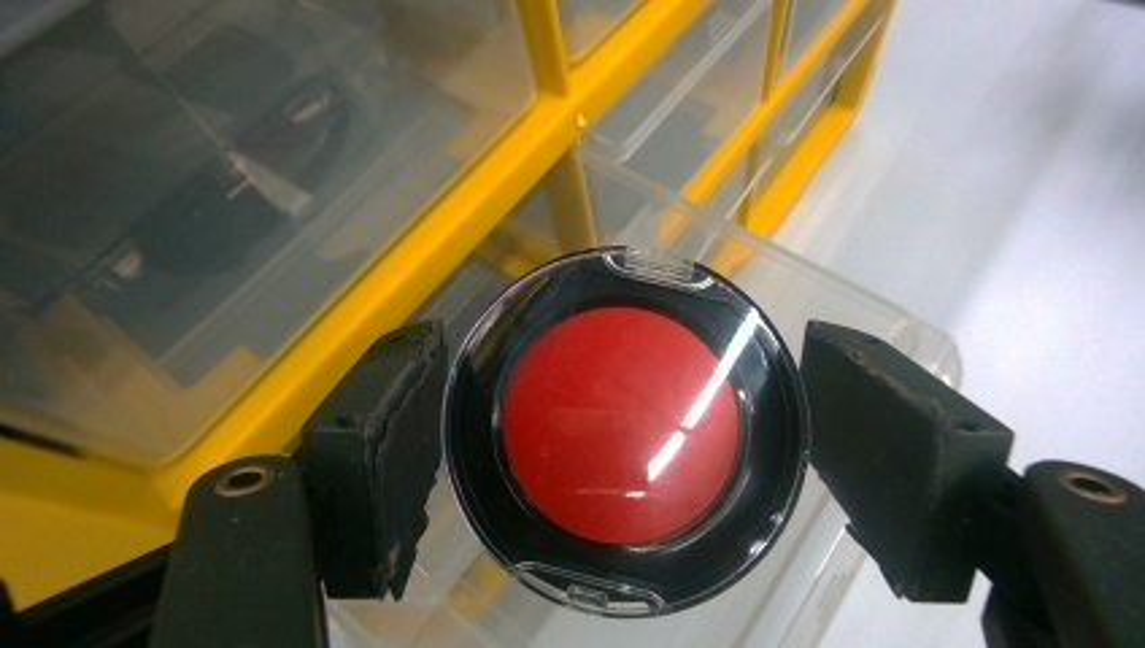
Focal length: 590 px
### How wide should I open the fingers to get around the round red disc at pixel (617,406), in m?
0.033 metres

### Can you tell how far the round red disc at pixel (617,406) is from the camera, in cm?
8.3 centimetres

